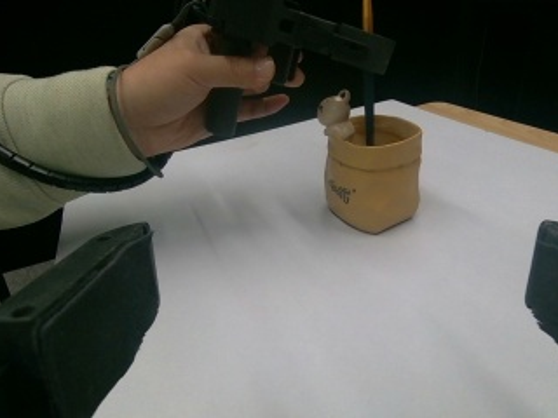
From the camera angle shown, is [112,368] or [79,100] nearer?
[112,368]

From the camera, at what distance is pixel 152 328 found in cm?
24.9

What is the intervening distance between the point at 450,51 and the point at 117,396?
1.467 meters

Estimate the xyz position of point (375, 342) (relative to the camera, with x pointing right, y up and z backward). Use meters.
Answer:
(0.056, -0.077, -0.215)

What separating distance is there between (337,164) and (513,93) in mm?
1329

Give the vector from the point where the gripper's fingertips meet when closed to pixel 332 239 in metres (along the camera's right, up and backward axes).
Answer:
(0.027, -0.016, -0.197)

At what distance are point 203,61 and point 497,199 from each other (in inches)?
10.73

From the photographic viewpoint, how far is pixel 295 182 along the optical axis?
40.8 centimetres

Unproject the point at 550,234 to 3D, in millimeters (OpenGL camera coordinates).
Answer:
(57, -5, -75)

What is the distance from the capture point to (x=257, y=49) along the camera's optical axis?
26.2cm

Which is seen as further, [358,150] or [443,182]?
[443,182]

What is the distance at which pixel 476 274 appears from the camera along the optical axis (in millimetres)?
250

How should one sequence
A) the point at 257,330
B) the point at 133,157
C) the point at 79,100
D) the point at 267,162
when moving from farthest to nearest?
the point at 267,162 → the point at 133,157 → the point at 79,100 → the point at 257,330

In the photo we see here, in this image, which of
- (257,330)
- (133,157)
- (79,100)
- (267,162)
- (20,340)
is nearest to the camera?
(20,340)

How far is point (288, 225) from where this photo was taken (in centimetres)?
33.4

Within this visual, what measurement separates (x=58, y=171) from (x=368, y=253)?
23.6 cm

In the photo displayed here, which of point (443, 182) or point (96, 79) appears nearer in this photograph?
point (96, 79)

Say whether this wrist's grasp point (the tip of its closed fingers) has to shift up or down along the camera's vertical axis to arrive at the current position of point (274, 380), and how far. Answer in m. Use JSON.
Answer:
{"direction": "down", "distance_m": 0.084}

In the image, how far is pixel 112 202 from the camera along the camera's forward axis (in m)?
0.416

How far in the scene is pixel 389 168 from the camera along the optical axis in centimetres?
27.8

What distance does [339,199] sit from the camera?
31.3 cm

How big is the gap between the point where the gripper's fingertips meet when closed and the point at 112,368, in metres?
0.067

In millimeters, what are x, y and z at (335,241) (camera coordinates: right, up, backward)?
(46, -26, -305)

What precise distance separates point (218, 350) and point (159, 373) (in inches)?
1.35

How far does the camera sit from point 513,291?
23.2cm

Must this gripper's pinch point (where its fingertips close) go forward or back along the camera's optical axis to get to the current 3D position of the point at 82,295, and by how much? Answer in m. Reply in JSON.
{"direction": "back", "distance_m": 0.055}

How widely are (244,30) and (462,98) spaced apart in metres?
1.405
